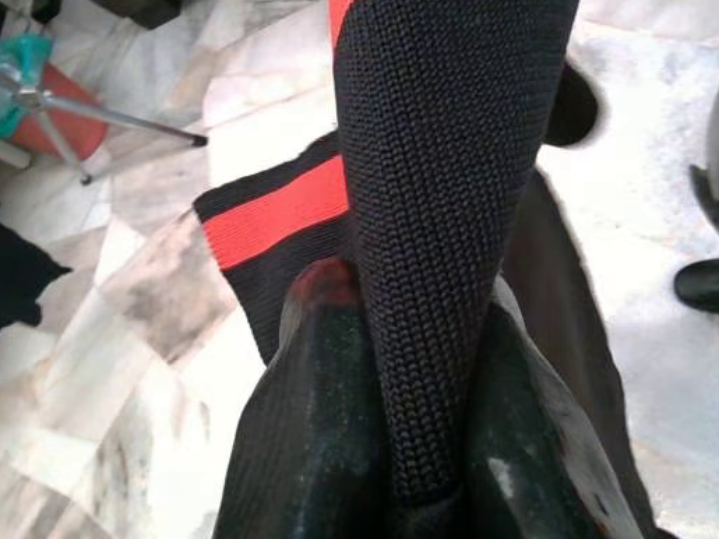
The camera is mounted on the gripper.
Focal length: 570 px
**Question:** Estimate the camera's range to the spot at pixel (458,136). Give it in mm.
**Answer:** 60

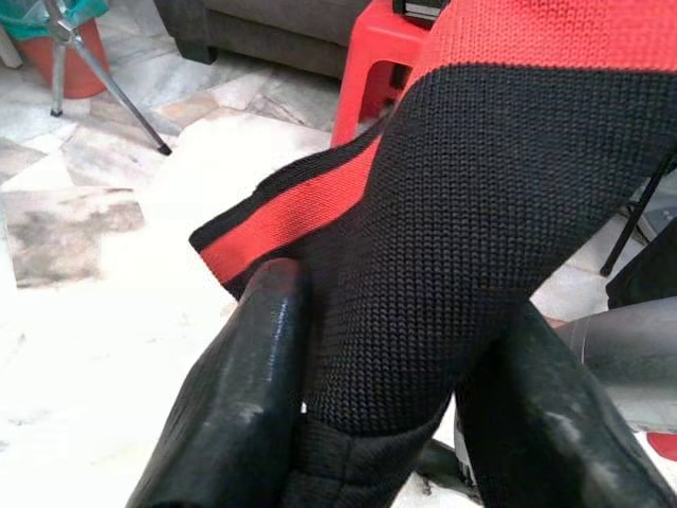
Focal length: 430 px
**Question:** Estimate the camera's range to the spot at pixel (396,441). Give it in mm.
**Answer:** 62

